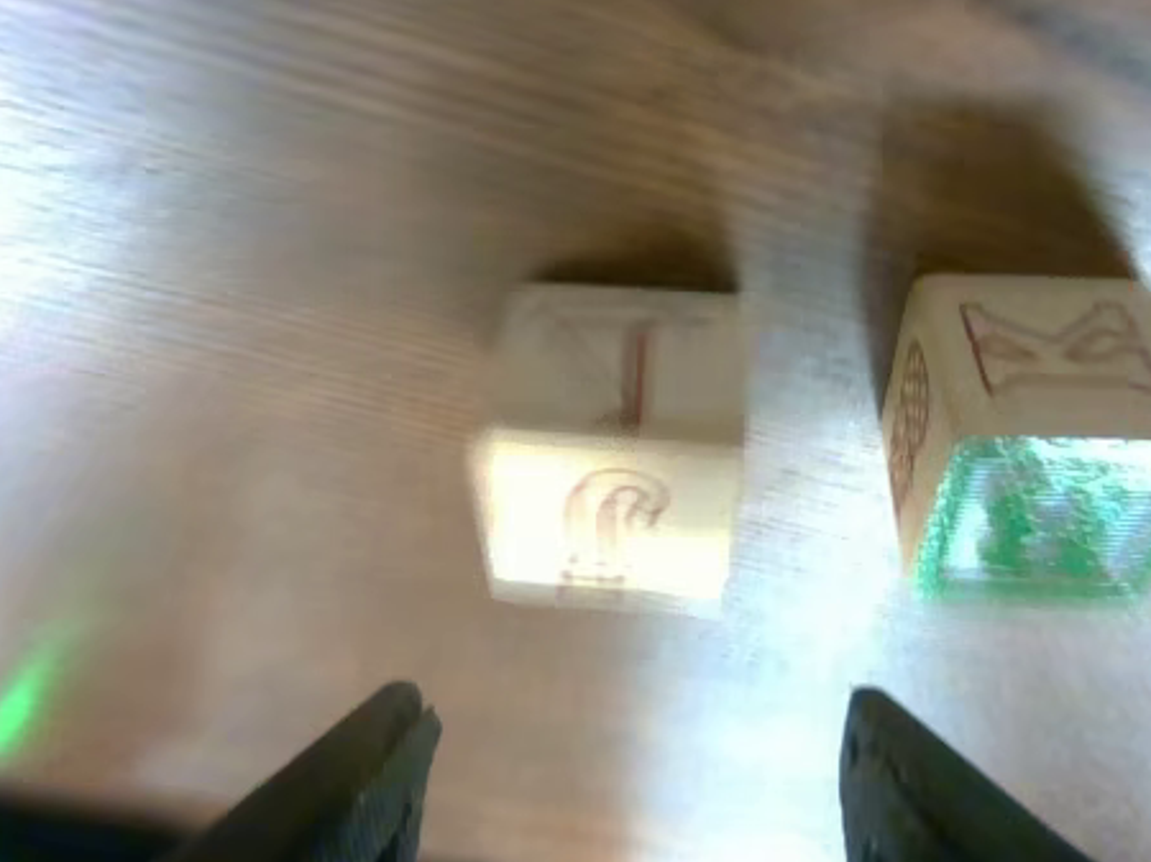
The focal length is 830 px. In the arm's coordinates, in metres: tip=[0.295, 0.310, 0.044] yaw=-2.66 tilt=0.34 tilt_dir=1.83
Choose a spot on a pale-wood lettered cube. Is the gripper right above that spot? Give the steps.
Pale-wood lettered cube: pixel (615, 479)
Spot straight below the gripper: (640, 594)
Error right in the image ≈ -0.003 m
Error up in the image ≈ 0.021 m
Image right, in the arm's axes = (cos(yaw), sin(yaw)) = (cos(-2.66), sin(-2.66)) = (-0.886, -0.463)
Image up, in the arm's axes = (-sin(yaw), cos(yaw)) = (0.463, -0.886)
Move = error right * image right + error up * image up = -0.003 * (-0.886, -0.463) + 0.021 * (0.463, -0.886) = (0.012, -0.017) m
Target = tip + move = (0.295, 0.310) + (0.012, -0.017) = (0.307, 0.293) m
Distance to move = sqrt(0.012^2 + (-0.017)^2) = 0.021 m
Lined up (within 0.02 m)? 0.021 >= 0.02, so no
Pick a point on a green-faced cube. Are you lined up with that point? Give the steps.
Green-faced cube: pixel (1060, 464)
Spot straight below the gripper: (640, 594)
Error right in the image ≈ 0.043 m
Error up in the image ≈ 0.030 m
Image right, in the arm's axes = (cos(yaw), sin(yaw)) = (cos(-2.66), sin(-2.66)) = (-0.886, -0.463)
Image up, in the arm's axes = (-sin(yaw), cos(yaw)) = (0.463, -0.886)
Move = error right * image right + error up * image up = 0.043 * (-0.886, -0.463) + 0.030 * (0.463, -0.886) = (-0.024, -0.046) m
Target = tip + move = (0.295, 0.310) + (-0.024, -0.046) = (0.271, 0.264) m
Distance to move = sqrt((-0.024)^2 + (-0.046)^2) = 0.052 m
Lined up (within 0.02 m)? 0.052 >= 0.02, so no
